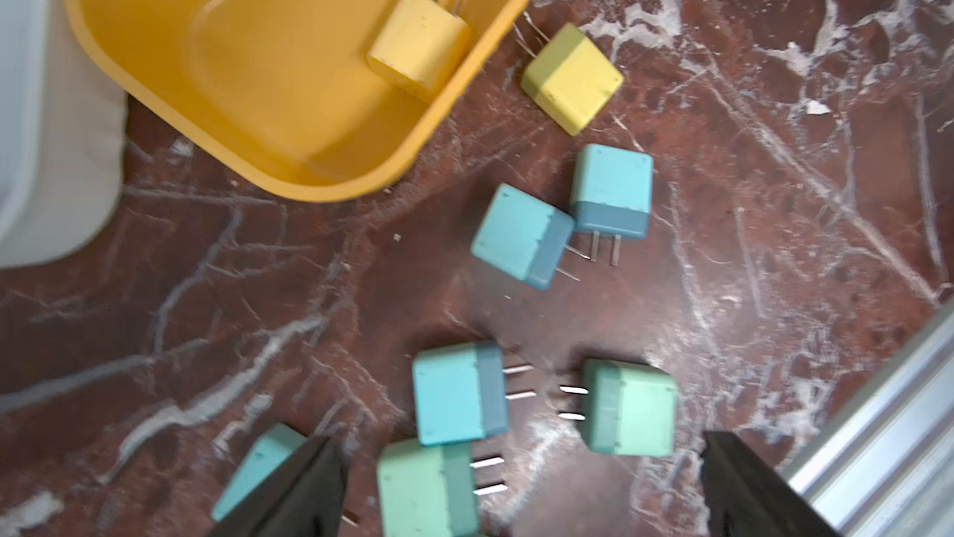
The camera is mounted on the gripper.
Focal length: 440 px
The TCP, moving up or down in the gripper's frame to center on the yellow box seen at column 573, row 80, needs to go 4 centimeters up.
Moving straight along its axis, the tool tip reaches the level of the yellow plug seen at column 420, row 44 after 18 centimeters.
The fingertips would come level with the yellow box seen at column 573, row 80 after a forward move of 19 centimeters.
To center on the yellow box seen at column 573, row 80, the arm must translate right.
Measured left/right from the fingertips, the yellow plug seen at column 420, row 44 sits 5 centimeters left.
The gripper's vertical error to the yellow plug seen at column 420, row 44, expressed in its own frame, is 5 centimeters up.
